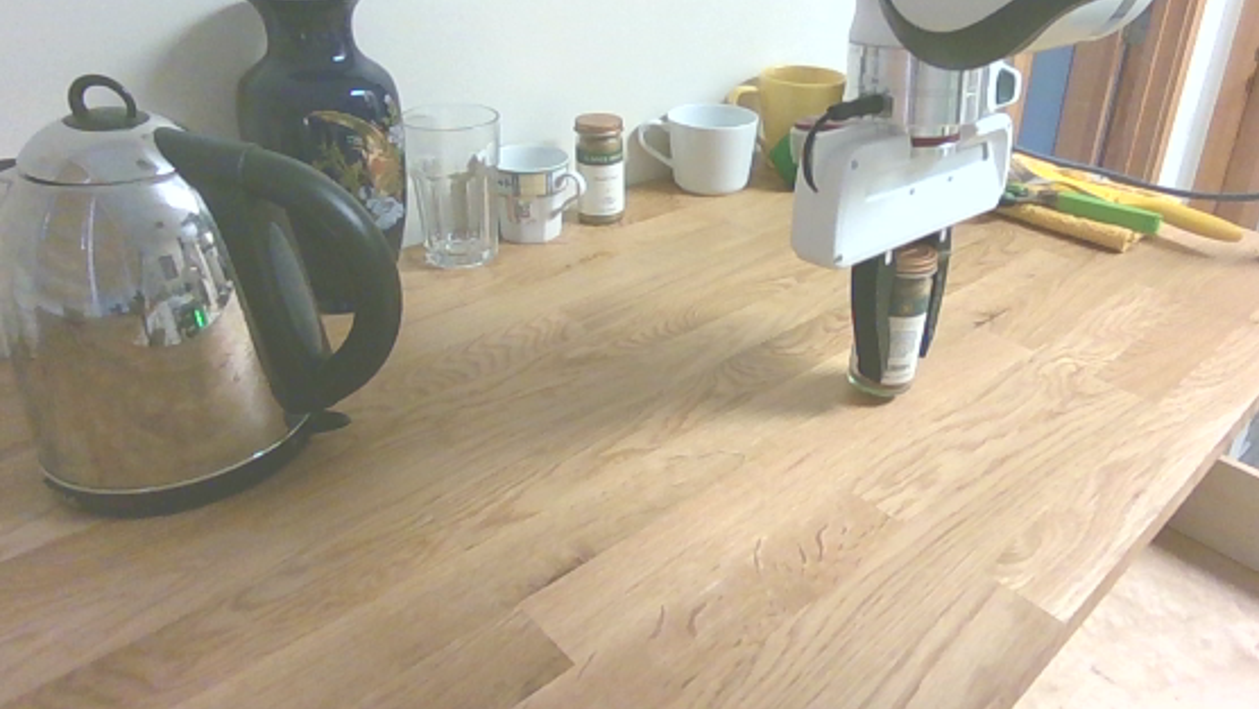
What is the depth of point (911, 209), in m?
0.565
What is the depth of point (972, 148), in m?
0.603
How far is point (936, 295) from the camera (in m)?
0.628
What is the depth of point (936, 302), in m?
0.630
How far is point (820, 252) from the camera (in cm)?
52.5
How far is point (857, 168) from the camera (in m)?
0.515
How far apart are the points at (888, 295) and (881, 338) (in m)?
0.031
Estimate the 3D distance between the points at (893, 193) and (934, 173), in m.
0.044
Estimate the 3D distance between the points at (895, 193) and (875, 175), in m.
0.024
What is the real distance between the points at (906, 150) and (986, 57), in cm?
14.1
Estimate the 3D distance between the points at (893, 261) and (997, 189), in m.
0.115
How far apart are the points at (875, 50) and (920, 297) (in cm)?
18.9
